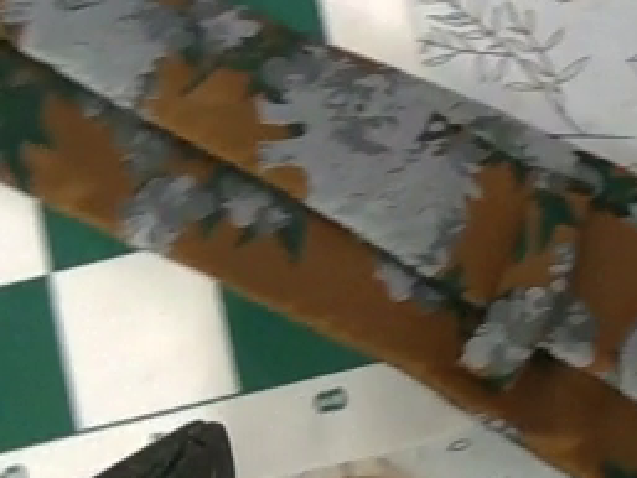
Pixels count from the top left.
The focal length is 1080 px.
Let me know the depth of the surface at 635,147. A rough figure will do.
9 inches
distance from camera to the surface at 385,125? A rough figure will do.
9 inches
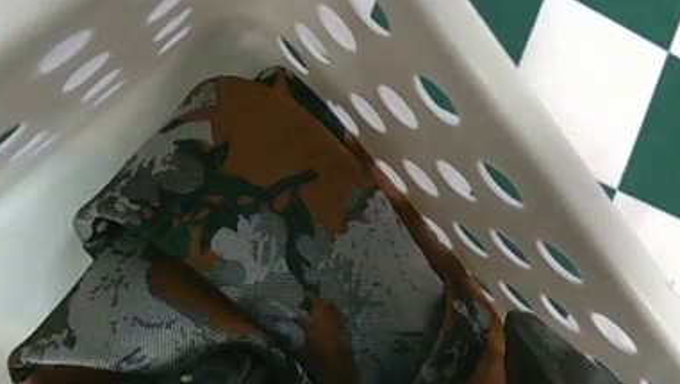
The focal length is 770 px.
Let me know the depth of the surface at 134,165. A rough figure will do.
5 inches
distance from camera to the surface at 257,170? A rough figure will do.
5 inches
